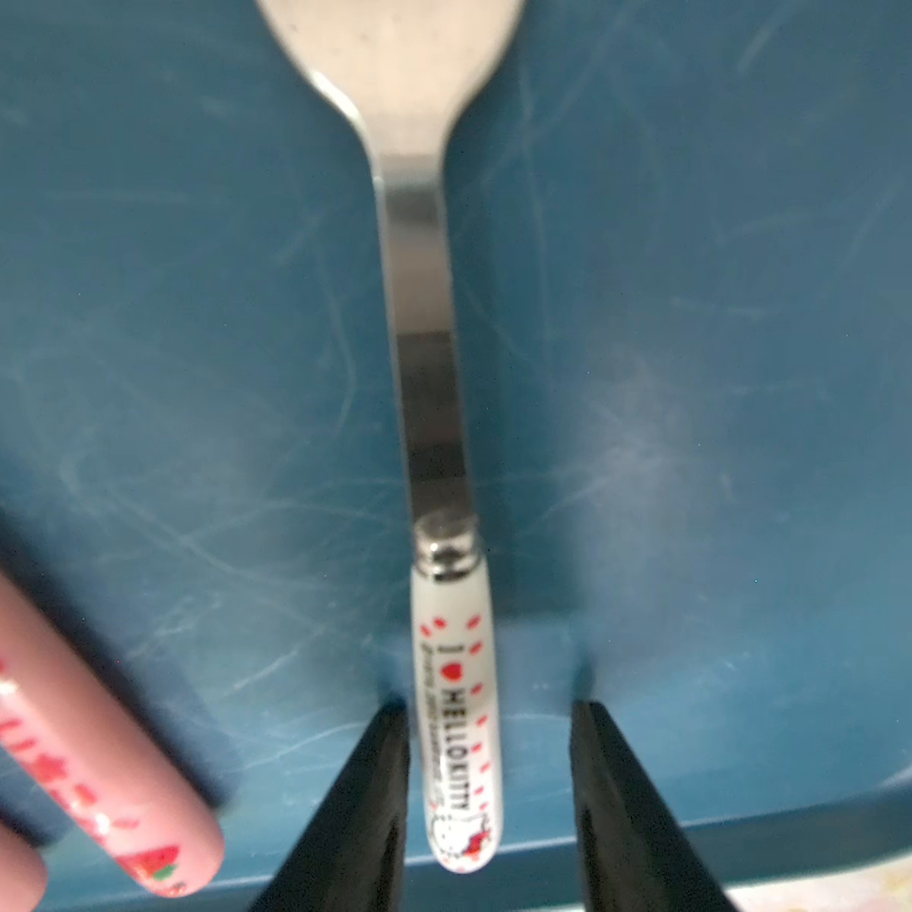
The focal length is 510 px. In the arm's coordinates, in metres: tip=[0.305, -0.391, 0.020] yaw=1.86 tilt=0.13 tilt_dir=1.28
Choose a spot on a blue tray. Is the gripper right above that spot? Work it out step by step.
Blue tray: at (796, 316)
Spot straight below the gripper: (492, 737)
Offset right in the image ≈ 0.035 m
Offset up in the image ≈ 0.074 m
Image right, in the arm's axes = (cos(yaw), sin(yaw)) = (cos(1.86), sin(1.86)) = (-0.285, 0.958)
Image up, in the arm's axes = (-sin(yaw), cos(yaw)) = (-0.958, -0.285)
Move = offset right * image right + offset up * image up = 0.035 * (-0.285, 0.958) + 0.074 * (-0.958, -0.285) = (-0.081, 0.012) m
Target = tip + move = (0.305, -0.391) + (-0.081, 0.012) = (0.224, -0.379) m
Length of the move = sqrt((-0.081)^2 + 0.012^2) = 0.082 m
Lined up (within 0.02 m)? 0.082 >= 0.02, so no
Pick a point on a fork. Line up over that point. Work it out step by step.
Fork: at (429, 356)
Spot straight below the gripper: (492, 737)
Offset right in the image ≈ -0.007 m
Offset up in the image ≈ 0.072 m
Image right, in the arm's axes = (cos(yaw), sin(yaw)) = (cos(1.86), sin(1.86)) = (-0.285, 0.958)
Image up, in the arm's axes = (-sin(yaw), cos(yaw)) = (-0.958, -0.285)
Move = offset right * image right + offset up * image up = -0.007 * (-0.285, 0.958) + 0.072 * (-0.958, -0.285) = (-0.067, -0.027) m
Target = tip + move = (0.305, -0.391) + (-0.067, -0.027) = (0.238, -0.418) m
Length of the move = sqrt((-0.067)^2 + (-0.027)^2) = 0.072 m
Lined up before moving (within 0.02 m)? 0.072 >= 0.02, so no
